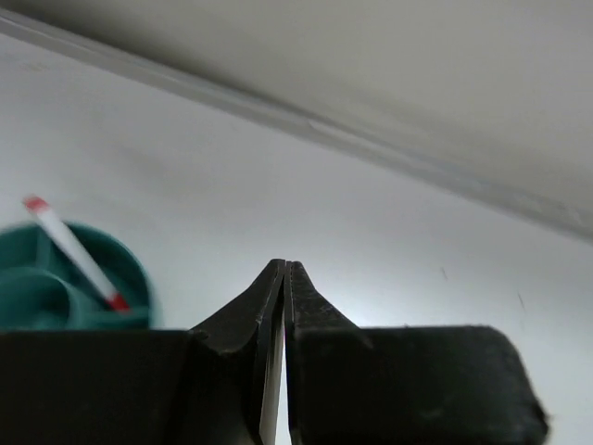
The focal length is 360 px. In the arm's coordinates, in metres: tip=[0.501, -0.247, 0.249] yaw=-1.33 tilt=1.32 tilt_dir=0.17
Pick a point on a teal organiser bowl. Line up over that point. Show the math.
Teal organiser bowl: pixel (46, 296)
Going straight down, the gripper lands at: (236, 338)
Error right in the image ≈ -0.140 m
Error up in the image ≈ 0.014 m
Image right, in the arm's axes = (cos(yaw), sin(yaw)) = (cos(-1.33), sin(-1.33)) = (0.238, -0.971)
Image up, in the arm's axes = (-sin(yaw), cos(yaw)) = (0.971, 0.238)
Move = error right · image right + error up · image up = -0.140 · (0.238, -0.971) + 0.014 · (0.971, 0.238) = (-0.020, 0.139) m
Goal = tip + move = (0.501, -0.247) + (-0.020, 0.139) = (0.481, -0.108) m
Distance to move = √((-0.020)² + 0.139²) = 0.140 m
Lined up before moving (within 0.02 m)? 0.140 ≥ 0.02, so no
